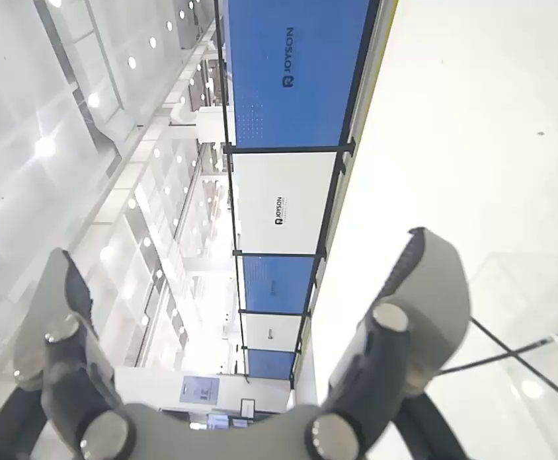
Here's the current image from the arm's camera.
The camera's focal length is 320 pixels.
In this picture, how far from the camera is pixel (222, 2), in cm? 190.2 centimetres.
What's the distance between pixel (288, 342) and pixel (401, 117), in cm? 525.0 centimetres.
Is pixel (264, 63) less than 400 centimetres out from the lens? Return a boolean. True
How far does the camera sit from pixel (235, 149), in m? 2.653 metres.
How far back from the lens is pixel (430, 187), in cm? 30.8 centimetres.
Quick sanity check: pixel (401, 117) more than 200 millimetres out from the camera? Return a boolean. True
